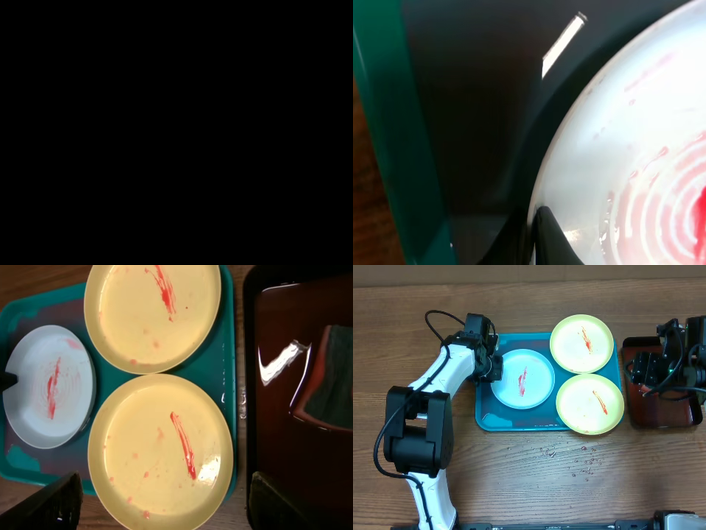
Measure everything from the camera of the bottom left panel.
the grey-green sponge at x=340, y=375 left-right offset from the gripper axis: 6.8 inches right
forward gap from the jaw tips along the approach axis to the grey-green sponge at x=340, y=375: 6.0 inches
